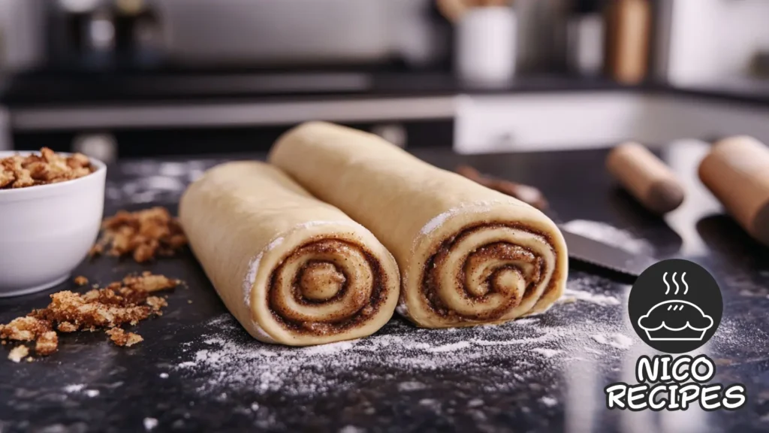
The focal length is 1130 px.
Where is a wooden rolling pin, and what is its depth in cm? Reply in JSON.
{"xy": [645, 177], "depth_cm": 87.4}
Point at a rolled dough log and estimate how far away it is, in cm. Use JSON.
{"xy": [433, 226], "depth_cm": 65.7}
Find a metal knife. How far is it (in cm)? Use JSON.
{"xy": [605, 255], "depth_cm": 74.7}
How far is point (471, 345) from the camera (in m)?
0.64
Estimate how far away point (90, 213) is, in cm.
71.4
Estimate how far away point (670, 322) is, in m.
0.62
